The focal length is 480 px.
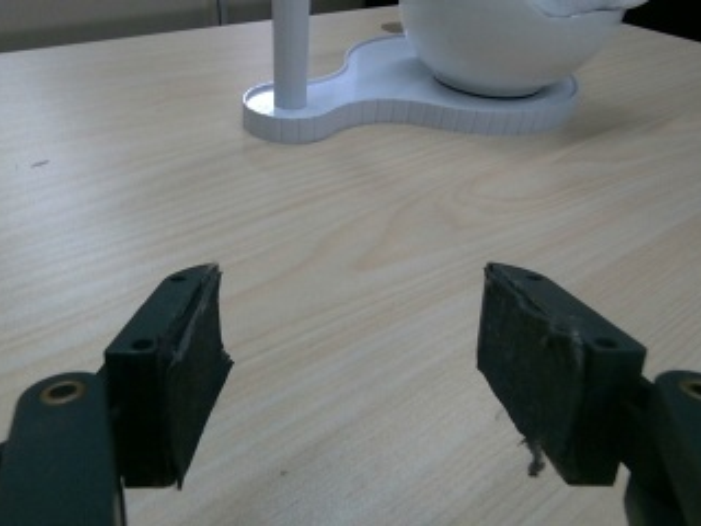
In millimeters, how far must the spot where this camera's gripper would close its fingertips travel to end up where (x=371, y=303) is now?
68

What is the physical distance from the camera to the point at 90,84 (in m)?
0.32

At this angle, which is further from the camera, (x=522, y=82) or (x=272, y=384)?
(x=522, y=82)

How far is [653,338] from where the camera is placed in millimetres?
182

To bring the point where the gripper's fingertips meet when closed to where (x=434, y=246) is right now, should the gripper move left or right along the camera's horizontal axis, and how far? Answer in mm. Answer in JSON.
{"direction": "right", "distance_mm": 36}

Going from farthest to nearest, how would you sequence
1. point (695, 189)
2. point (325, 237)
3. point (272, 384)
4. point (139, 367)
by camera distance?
point (695, 189) > point (325, 237) > point (272, 384) > point (139, 367)

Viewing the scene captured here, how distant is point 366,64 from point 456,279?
0.21 meters

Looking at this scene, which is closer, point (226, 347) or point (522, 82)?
point (226, 347)

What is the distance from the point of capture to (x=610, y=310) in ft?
0.63

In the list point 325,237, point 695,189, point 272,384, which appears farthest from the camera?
point 695,189

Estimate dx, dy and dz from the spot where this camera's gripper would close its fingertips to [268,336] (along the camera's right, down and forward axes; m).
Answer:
(-0.029, 0.018, 0.050)

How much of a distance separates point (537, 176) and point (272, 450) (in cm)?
20.9

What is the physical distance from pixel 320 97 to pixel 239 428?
0.713ft

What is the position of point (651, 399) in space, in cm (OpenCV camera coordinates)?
(4.1, 1.9, 6.9)

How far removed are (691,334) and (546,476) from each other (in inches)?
3.68

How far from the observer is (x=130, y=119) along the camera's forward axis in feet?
0.92

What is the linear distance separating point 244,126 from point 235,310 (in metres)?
0.15

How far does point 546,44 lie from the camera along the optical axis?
26.9cm

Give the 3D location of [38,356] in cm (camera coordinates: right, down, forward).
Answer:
(-10.2, 3.0, 14.6)

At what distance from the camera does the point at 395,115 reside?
302 mm

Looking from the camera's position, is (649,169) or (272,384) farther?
(649,169)

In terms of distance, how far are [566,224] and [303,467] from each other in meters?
0.17

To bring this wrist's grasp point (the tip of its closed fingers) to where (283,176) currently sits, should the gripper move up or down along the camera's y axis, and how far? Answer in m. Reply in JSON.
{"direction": "up", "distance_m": 0.052}

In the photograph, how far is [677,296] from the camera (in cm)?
20.2

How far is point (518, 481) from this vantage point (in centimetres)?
13.4

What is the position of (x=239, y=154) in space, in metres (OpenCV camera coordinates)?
(-0.061, -0.060, 0.259)

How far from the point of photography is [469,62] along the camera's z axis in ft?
0.94
